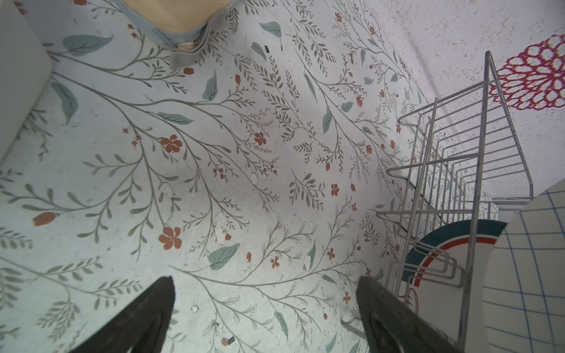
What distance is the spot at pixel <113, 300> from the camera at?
~145 mm
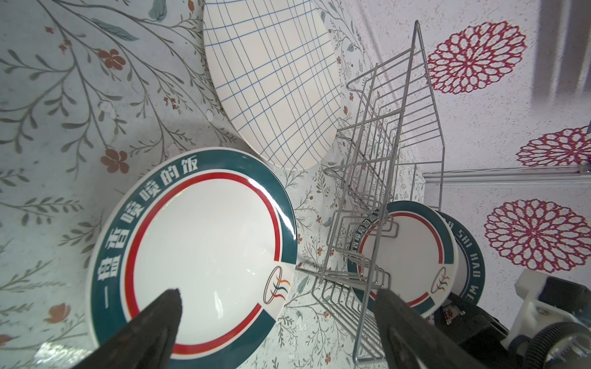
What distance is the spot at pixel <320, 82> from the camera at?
~344 mm
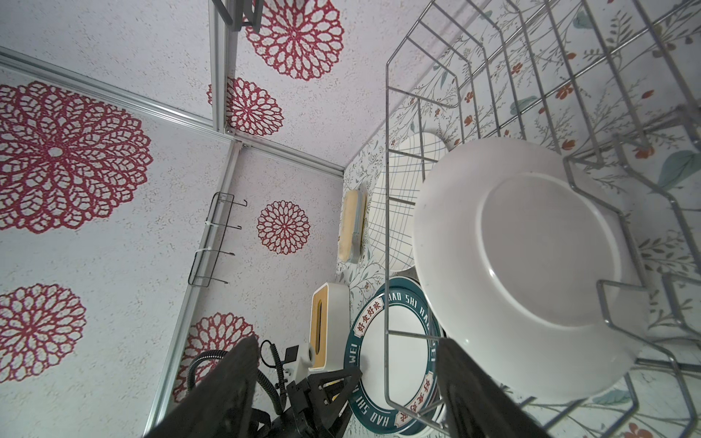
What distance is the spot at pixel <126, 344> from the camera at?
~553 mm
